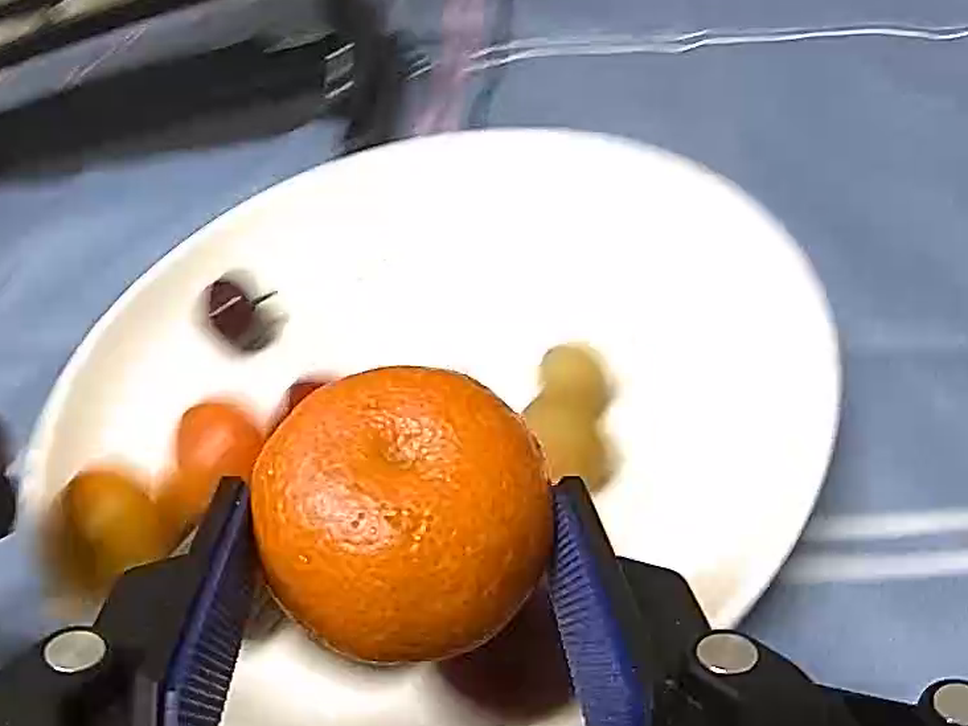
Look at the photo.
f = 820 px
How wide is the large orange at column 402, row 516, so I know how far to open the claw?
Roughly 4.2 cm.
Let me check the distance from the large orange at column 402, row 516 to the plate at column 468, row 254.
Roughly 22.2 cm.
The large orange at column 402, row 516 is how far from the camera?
Roughly 10.4 cm.
